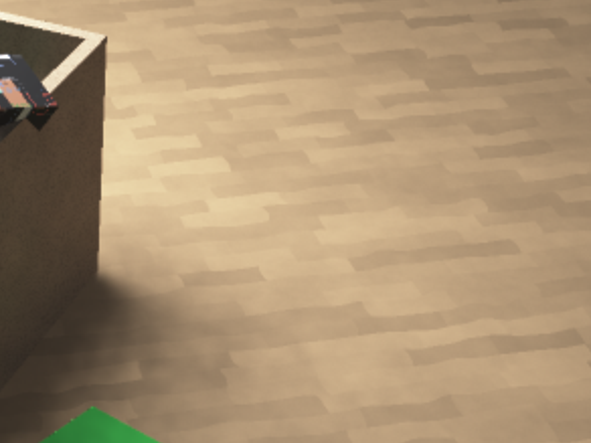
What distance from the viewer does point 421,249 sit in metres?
1.671

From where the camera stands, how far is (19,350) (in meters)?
1.460

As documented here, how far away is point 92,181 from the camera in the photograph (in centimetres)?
153.0

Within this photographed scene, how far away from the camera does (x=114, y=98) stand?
6.109ft

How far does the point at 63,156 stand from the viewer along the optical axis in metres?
1.454
